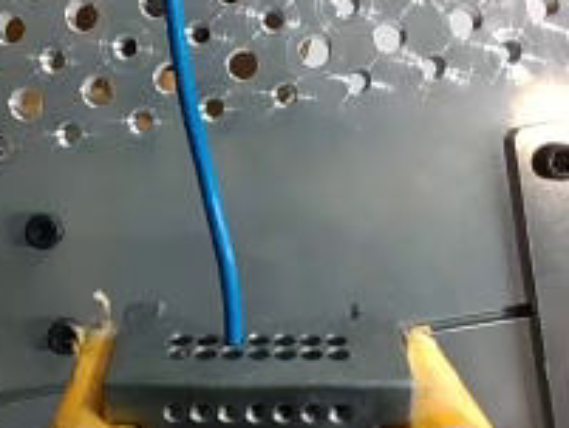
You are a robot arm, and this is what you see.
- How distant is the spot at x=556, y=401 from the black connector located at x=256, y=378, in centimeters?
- 15.2cm
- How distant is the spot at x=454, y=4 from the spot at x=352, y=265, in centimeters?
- 7.4cm
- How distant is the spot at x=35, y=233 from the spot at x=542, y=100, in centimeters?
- 14.2cm
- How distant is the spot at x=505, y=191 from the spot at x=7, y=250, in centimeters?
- 13.8cm
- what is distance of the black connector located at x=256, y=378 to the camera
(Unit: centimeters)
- 11.1cm
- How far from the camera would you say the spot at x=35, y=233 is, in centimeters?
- 23.2cm
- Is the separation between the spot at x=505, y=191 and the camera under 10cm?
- no
